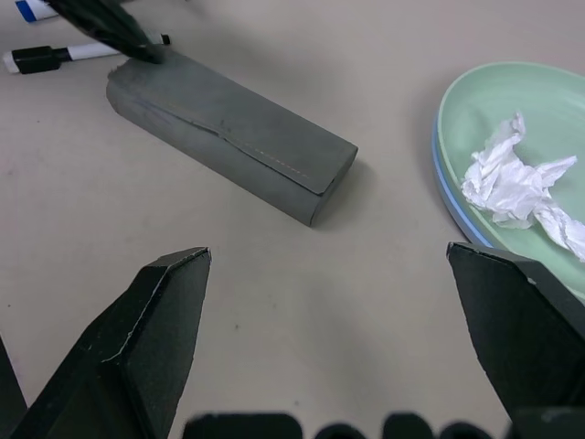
[INFO] depth margin the spot at (348, 154) over the spot at (492, 366): 0.085 meters
[INFO] d_depth(the spot at (472, 85), the spot at (144, 325)): 0.148 meters
[INFO] Euclidean the spot at (144, 325)–the spot at (472, 85): 0.221 meters
[INFO] the spot at (462, 82) range from camera: 0.200 meters
[INFO] Euclidean distance the spot at (492, 366) to the spot at (348, 154): 0.106 meters
